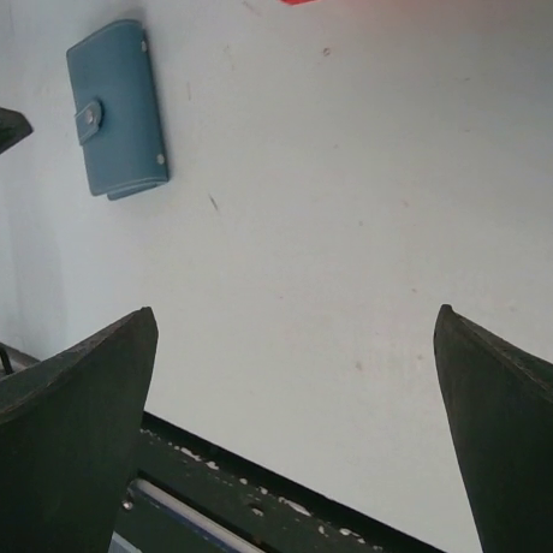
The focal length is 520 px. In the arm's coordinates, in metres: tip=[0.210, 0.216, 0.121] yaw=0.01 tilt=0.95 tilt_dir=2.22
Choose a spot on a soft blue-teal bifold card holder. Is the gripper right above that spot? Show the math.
Soft blue-teal bifold card holder: at (108, 59)
Where the gripper would land: (453, 267)
Gap right in the image ≈ -0.228 m
Gap up in the image ≈ 0.113 m
Image right, in the arm's axes = (cos(yaw), sin(yaw)) = (cos(0.01), sin(0.01)) = (1.000, 0.010)
Image up, in the arm's axes = (-sin(yaw), cos(yaw)) = (-0.010, 1.000)
Move = gap right × image right + gap up × image up = -0.228 × (1.000, 0.010) + 0.113 × (-0.010, 1.000) = (-0.229, 0.111) m
Goal = tip + move = (0.210, 0.216) + (-0.229, 0.111) = (-0.019, 0.327) m
Distance to move = √((-0.229)² + 0.111²) = 0.254 m
Lined up (within 0.02 m)? 0.254 ≥ 0.02, so no
